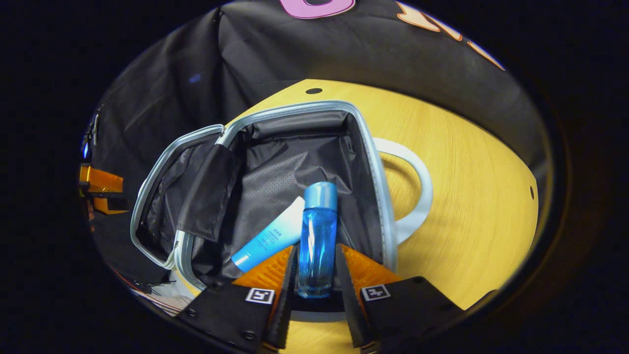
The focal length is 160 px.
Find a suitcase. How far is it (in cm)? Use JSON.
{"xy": [295, 162], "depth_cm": 25.1}
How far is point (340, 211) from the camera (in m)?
0.191
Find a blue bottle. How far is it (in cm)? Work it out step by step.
Position in the image: (317, 236)
Edges: (300, 238), (336, 241)
Apparent size = sqrt((336 - 300)^2 + (241 - 238)^2) = 36 px
True size: about 3.1 cm
Distance = focal length * true size / apparent size = 160 * 3.1 / 36 = 13.8 cm
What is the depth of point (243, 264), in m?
0.144
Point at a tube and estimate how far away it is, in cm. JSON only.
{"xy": [270, 238], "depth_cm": 15.9}
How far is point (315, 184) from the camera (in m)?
0.163
